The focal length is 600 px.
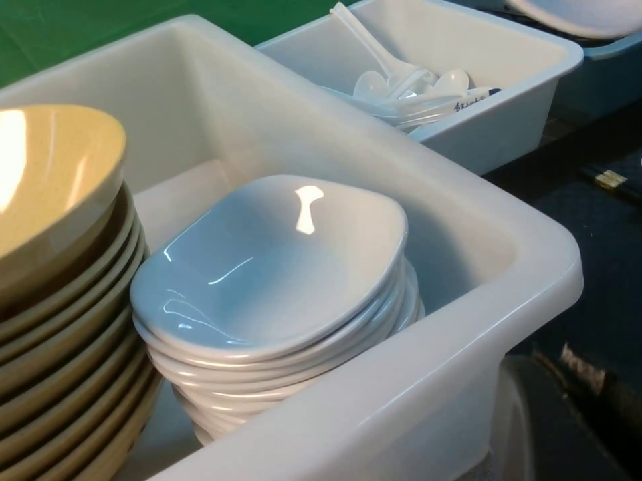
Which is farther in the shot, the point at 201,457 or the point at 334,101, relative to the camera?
the point at 334,101

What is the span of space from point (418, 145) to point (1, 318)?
0.22m

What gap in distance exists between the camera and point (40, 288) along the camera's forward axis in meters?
0.26

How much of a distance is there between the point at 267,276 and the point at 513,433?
0.713ft

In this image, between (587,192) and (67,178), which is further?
(587,192)

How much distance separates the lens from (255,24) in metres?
0.65

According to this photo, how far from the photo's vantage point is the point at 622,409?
0.308 ft

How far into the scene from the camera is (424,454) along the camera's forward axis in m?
0.29

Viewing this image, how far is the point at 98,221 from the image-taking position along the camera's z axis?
29.1cm

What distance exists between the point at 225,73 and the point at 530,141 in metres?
0.27

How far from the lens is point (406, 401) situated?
0.22 m

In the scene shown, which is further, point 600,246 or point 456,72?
point 456,72

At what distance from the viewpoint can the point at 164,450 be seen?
0.39 metres

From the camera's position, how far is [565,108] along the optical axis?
0.54 m

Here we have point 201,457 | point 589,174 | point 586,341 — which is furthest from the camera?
point 589,174

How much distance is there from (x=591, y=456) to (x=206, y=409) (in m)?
0.22

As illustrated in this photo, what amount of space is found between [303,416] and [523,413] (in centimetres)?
13.3

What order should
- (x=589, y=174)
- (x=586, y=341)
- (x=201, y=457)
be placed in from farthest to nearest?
1. (x=589, y=174)
2. (x=586, y=341)
3. (x=201, y=457)

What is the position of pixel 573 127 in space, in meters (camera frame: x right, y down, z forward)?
(0.235, -0.105, 0.566)

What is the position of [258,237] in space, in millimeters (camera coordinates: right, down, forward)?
(-35, -2, 333)

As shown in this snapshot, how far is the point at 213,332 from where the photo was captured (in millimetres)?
274

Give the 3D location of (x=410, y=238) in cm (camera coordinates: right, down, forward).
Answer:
(5.0, -0.1, 33.8)

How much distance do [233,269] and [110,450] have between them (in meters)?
0.11
